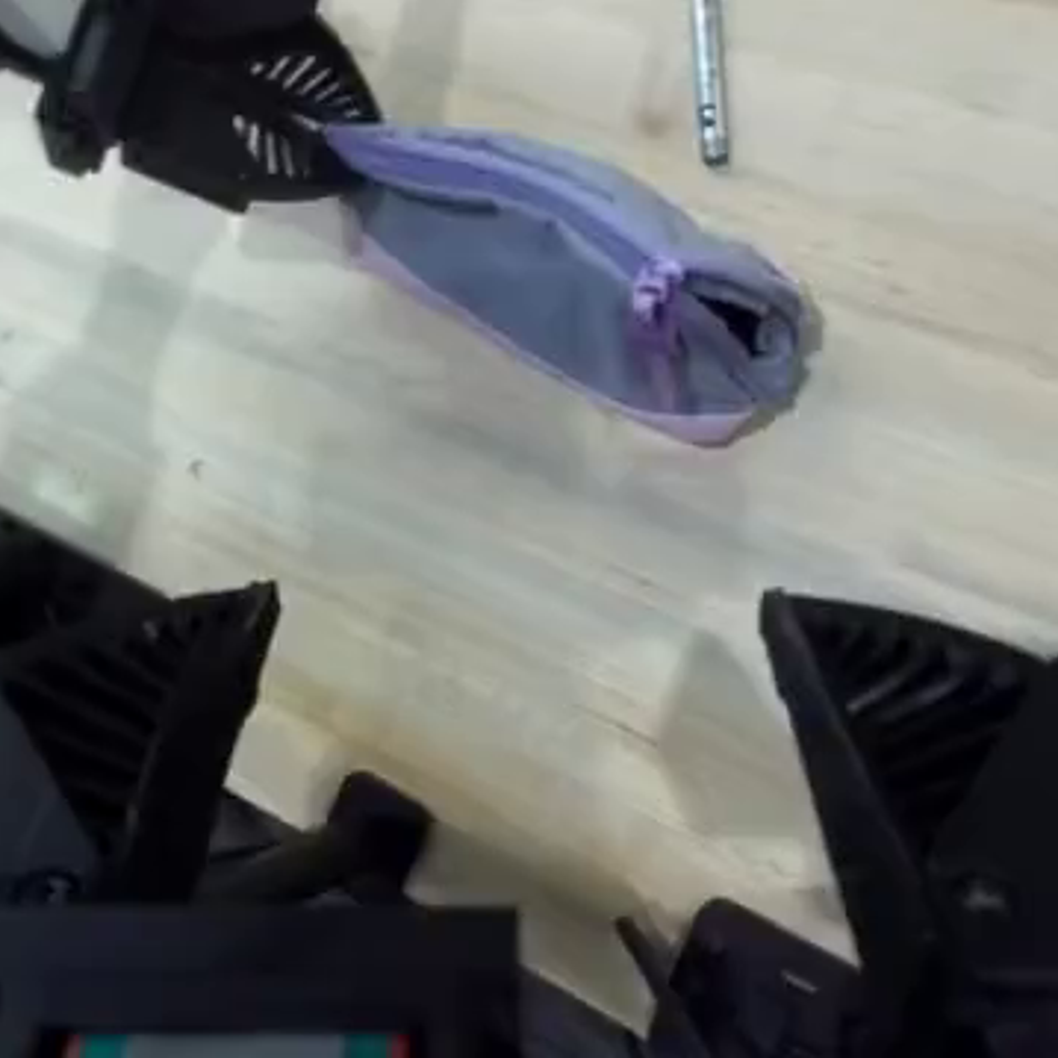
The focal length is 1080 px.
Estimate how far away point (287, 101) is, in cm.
43.6
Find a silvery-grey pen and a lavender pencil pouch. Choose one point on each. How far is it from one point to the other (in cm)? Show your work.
Silvery-grey pen: at (711, 113), depth ≈ 46.3 cm
Lavender pencil pouch: at (646, 307), depth ≈ 38.0 cm
Offset in the image plane ≈ 10.7 cm
Depth offset = 46.3 - 38.0 = 8.3 cm
Distance = √(offset in the image plane² + depth offset²) = √(10.7² + 8.3²) = 13.5 cm
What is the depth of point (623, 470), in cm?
47.6
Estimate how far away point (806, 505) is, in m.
0.45
